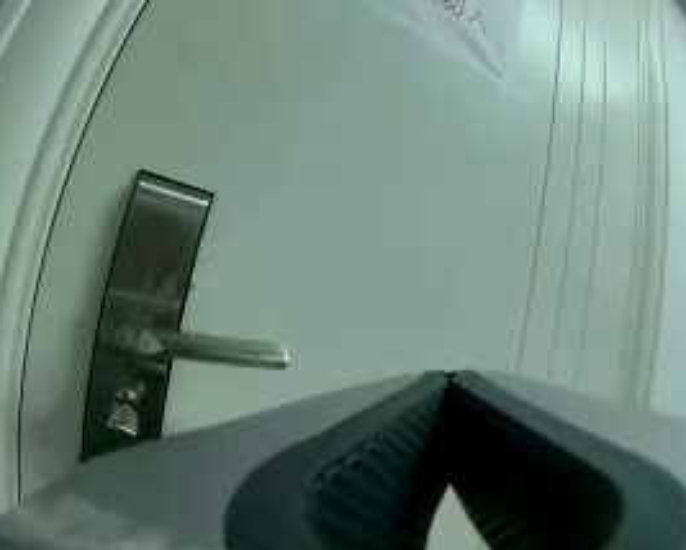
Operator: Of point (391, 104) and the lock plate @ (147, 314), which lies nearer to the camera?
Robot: the lock plate @ (147, 314)
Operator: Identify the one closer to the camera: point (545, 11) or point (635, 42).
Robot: point (545, 11)
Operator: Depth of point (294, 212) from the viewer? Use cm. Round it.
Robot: 41 centimeters
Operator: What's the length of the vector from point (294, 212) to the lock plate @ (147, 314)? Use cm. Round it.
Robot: 17 centimeters
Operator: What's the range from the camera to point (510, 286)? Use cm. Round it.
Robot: 54 centimeters
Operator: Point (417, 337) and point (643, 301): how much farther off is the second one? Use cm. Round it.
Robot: 20 centimeters
